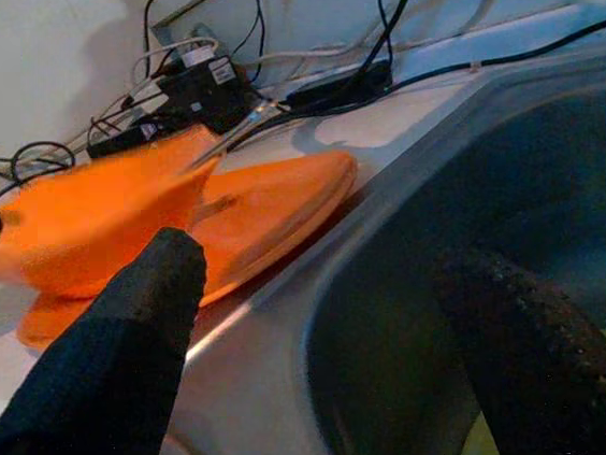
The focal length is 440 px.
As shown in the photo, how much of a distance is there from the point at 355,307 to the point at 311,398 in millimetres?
73

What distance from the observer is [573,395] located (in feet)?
0.20

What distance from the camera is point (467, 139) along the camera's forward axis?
31.9 cm

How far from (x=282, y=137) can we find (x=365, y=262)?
1.011 ft

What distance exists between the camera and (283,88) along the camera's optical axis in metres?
0.66

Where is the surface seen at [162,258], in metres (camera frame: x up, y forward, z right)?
(-0.006, 0.084, -0.028)

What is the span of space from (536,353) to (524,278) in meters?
0.01

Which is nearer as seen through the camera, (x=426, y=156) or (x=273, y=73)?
(x=426, y=156)

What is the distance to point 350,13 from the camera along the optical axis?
0.52 meters

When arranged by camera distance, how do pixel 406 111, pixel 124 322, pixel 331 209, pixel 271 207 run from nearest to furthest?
pixel 124 322, pixel 331 209, pixel 271 207, pixel 406 111

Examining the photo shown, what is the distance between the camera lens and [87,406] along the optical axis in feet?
0.18

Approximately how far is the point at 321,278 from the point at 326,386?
5.6 centimetres

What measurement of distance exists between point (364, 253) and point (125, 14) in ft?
2.47

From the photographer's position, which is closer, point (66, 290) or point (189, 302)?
point (189, 302)

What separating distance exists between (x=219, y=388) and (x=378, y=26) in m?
0.46

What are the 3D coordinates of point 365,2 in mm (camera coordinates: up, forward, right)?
(261, 496, 73)

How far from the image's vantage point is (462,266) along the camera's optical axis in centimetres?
9.2

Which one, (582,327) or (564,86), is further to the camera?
(564,86)

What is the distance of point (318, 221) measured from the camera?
0.792 ft

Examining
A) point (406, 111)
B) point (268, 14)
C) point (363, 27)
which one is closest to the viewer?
point (406, 111)

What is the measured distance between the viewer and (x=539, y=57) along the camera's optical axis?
403mm

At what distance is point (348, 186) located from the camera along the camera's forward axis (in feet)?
0.87

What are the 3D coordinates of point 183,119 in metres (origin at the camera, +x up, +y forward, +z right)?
(0.169, 0.669, -0.189)
